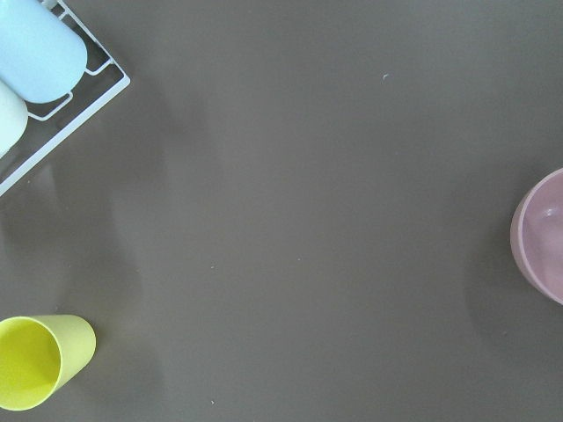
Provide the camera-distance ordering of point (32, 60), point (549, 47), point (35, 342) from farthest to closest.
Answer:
point (549, 47) → point (35, 342) → point (32, 60)

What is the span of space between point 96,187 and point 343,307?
0.289 meters

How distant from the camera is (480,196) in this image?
1.395 feet

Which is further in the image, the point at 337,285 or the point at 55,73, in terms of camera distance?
the point at 337,285

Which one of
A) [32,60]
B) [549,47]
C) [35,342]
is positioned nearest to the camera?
[32,60]

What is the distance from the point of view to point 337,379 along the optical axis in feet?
1.348

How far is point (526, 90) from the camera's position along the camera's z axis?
43.5 cm

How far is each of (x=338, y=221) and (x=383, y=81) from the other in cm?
15.9

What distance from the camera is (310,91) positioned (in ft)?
1.444

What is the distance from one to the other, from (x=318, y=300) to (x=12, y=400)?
11.22 inches

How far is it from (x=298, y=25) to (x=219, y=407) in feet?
1.346

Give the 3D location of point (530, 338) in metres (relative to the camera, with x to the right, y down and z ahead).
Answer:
(0.250, 0.126, 0.410)

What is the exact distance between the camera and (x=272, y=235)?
1.399 feet

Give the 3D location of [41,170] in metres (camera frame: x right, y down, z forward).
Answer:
(-0.258, -0.047, 0.439)

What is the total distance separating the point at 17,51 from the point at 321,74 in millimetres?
282

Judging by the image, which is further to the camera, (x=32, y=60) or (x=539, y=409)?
(x=539, y=409)

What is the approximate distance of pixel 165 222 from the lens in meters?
0.430

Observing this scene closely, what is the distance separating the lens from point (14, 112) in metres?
0.355

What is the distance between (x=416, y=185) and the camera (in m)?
0.428

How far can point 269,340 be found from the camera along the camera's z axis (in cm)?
41.6

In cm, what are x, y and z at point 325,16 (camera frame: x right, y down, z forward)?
(4.8, -21.6, 44.8)

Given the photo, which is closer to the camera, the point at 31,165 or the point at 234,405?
the point at 234,405

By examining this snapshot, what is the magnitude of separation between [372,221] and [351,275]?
0.061 m
